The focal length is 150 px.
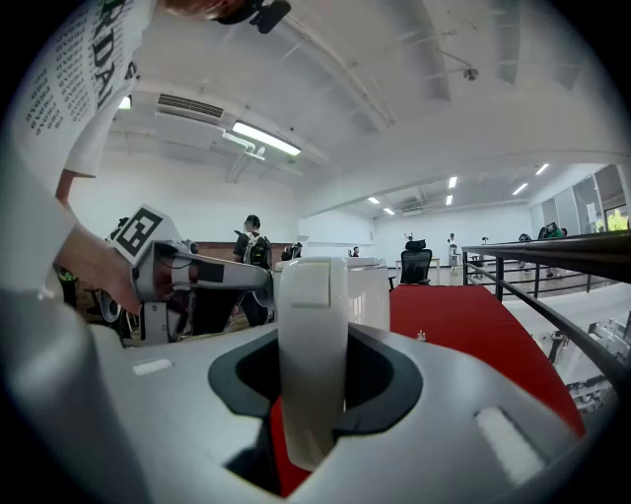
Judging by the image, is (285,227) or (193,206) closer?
(193,206)

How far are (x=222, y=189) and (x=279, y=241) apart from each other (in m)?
1.739

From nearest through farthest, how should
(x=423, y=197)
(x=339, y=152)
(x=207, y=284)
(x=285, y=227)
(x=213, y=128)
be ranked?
(x=207, y=284), (x=213, y=128), (x=339, y=152), (x=285, y=227), (x=423, y=197)

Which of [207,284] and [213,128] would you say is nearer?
[207,284]

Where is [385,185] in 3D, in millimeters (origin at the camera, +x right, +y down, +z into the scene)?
(1189, -1151, 2313)

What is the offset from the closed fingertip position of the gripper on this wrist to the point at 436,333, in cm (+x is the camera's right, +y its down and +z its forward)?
(39.1, 21.1, 26.0)

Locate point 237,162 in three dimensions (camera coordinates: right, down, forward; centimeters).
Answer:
(-134.5, -149.0, 208.5)

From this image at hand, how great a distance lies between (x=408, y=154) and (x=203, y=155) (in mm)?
3723

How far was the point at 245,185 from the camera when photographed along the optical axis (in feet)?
9.748

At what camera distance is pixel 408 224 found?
212.96 inches

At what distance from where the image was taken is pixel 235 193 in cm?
281.8

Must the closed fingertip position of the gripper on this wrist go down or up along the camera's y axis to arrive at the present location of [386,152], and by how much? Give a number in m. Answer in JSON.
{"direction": "up", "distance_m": 1.838}

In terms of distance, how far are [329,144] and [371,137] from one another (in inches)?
32.80

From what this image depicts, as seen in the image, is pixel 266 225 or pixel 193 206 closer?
pixel 193 206

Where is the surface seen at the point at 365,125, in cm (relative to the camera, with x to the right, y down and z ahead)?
(87.5, -231.6, 215.7)

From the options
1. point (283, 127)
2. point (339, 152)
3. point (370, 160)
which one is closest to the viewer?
point (283, 127)

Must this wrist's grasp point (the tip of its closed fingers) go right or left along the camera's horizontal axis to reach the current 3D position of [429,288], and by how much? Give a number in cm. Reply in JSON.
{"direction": "right", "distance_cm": 72.3}

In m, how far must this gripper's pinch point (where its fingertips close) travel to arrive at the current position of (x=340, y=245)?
5.064

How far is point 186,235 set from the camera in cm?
218.3

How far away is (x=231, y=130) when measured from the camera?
163.1 centimetres

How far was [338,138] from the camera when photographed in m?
2.481

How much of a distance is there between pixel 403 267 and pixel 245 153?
295.3 cm

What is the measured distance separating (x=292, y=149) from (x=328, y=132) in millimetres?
870

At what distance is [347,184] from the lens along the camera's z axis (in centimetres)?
284.1

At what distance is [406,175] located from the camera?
205.5 centimetres

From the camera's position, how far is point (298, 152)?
2.196 meters

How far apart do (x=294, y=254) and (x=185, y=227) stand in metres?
2.101
